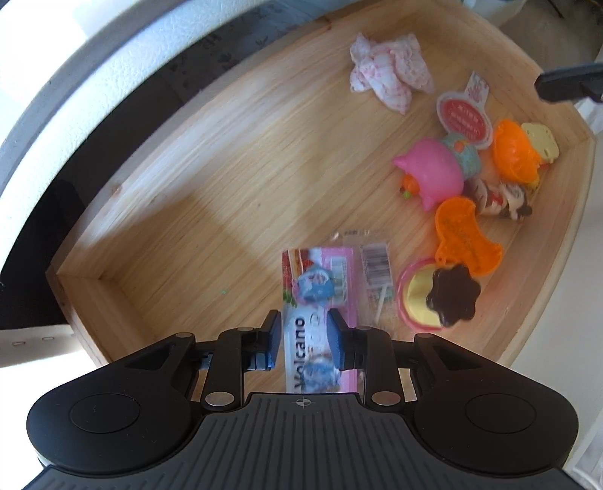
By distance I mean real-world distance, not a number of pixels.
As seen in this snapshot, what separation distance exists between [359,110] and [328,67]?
0.148ft

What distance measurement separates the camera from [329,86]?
190mm

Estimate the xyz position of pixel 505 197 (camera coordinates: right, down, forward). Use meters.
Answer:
(0.158, -0.040, 0.173)

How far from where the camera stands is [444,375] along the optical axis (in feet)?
0.213

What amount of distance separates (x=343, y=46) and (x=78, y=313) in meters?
0.257

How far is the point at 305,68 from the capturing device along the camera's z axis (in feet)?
0.585

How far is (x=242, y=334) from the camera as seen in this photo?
97mm

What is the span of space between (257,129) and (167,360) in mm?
165

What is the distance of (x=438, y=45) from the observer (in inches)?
7.70

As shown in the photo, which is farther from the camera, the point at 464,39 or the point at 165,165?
the point at 464,39

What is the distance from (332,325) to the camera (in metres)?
0.121

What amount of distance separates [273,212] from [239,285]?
0.053 meters

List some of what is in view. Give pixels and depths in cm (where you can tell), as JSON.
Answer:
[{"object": "wooden drawer", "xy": [226, 169], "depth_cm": 18.5}, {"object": "lacy pink scrunchie", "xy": [383, 75]}, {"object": "barcode wrapper", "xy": [376, 264]}]

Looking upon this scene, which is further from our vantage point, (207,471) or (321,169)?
(321,169)

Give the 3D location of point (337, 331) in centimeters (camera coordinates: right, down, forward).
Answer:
(1.5, 3.4, 11.2)

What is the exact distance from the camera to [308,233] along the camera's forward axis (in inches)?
7.22

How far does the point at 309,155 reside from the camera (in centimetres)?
18.6

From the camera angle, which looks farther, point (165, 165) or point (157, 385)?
point (165, 165)
